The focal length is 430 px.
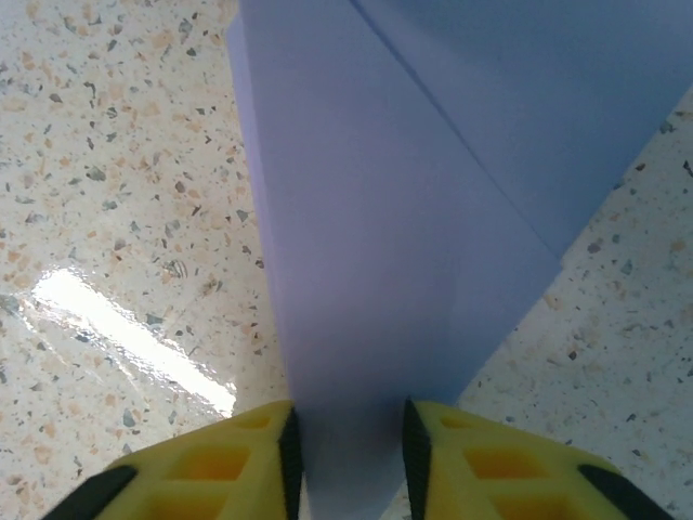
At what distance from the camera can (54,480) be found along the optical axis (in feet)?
0.34

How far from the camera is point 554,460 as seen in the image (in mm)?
64

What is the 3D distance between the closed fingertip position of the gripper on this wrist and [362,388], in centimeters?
0.9

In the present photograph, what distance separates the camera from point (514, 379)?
0.10 m

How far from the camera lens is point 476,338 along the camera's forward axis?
0.332 ft

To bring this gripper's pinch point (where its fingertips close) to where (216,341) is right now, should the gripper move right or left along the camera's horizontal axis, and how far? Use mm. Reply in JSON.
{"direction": "left", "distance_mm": 34}

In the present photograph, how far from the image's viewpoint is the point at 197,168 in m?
0.10

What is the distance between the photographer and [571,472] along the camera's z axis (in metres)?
0.06

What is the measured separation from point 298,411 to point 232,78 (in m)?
0.08

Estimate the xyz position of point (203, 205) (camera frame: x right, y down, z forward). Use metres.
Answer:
(-0.035, -0.014, 0.103)

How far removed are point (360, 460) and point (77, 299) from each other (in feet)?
0.26

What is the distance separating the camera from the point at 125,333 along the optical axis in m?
0.10

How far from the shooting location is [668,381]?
106 mm

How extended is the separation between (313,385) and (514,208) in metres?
0.06

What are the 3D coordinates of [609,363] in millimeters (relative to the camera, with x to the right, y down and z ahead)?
(66, 25, 105)

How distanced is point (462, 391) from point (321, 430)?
3.6 centimetres

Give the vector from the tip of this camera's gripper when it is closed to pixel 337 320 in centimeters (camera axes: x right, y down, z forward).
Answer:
(-0.4, -2.2, 0.6)

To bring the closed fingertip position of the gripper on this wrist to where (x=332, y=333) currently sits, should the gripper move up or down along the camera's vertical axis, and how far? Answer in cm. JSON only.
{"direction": "up", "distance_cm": 1.9}

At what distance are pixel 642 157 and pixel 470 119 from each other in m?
0.05

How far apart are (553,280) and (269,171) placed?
0.07 m

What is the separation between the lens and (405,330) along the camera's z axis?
9.9 cm

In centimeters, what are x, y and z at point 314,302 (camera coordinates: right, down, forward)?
(-0.8, 0.9, 9.9)
